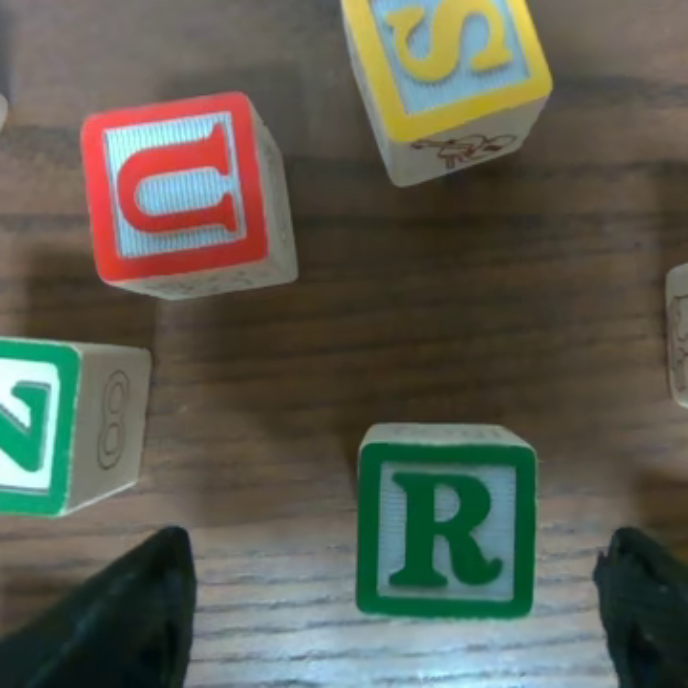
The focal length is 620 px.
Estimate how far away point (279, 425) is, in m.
0.13
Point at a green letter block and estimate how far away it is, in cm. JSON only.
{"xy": [446, 474], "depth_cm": 10.3}
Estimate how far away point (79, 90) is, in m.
0.14
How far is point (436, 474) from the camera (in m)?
0.10
